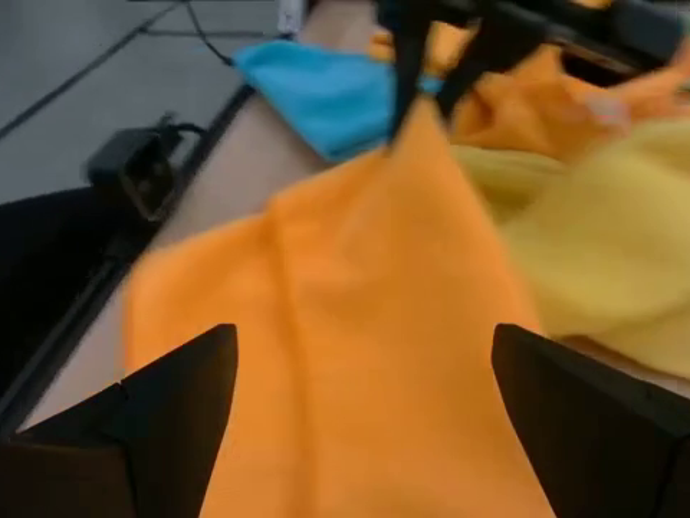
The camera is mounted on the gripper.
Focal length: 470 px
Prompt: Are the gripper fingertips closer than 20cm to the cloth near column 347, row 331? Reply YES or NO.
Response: YES

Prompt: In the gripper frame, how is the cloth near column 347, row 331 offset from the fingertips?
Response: left by 0.3cm, down by 4.8cm, forward by 9.0cm

